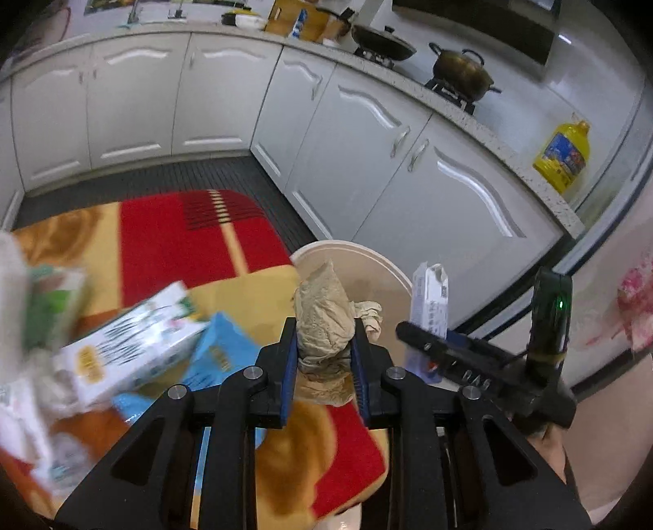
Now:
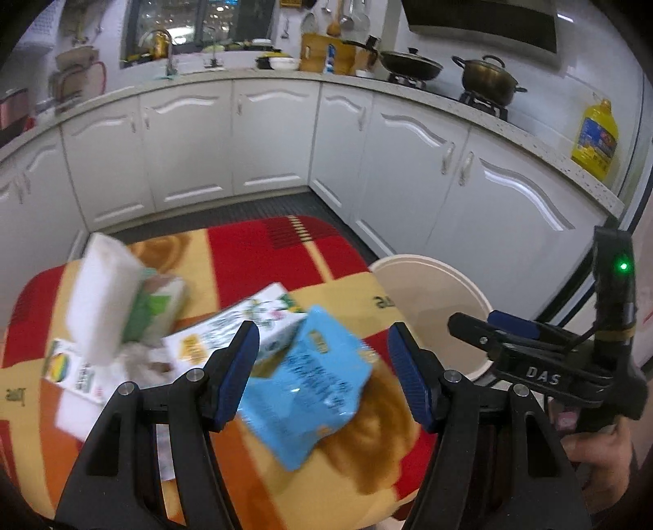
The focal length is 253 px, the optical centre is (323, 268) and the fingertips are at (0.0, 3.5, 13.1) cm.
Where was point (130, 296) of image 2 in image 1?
[22, 305]
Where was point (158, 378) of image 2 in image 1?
[63, 393]
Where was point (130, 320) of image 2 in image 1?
[30, 328]
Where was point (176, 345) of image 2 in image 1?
[73, 358]
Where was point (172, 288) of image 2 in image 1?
[73, 281]
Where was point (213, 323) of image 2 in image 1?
[108, 332]
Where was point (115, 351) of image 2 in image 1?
[18, 365]
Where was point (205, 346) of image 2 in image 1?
[100, 361]
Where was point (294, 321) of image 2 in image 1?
[193, 332]
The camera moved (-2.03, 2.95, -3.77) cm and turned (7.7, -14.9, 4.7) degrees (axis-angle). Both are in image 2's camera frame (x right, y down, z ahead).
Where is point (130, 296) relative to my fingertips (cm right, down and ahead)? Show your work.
Match in image 1: (22, 305)
Lens distortion: too large to triangulate
Estimated depth ≈ 14.5 cm
Right of the camera ≈ -14.1 cm
Down from the camera ≈ 2.1 cm
From the fingertips = (right, down, depth) - fingertips = (-14.1, 2.1, 14.5) - (0.0, 3.5, 13.1) = (-14.1, -1.4, 1.4) cm
Between the fingers? no
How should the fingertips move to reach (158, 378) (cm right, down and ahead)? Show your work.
Match in image 1: (63, 393)
Lens distortion: too large to triangulate
Estimated depth ≈ 16.3 cm
Right of the camera ≈ -13.7 cm
Down from the camera ≈ 9.2 cm
From the fingertips = (right, down, depth) - fingertips = (-13.7, 9.2, 16.3) - (0.0, 3.5, 13.1) = (-13.7, 5.7, 3.2) cm
Between the fingers? no
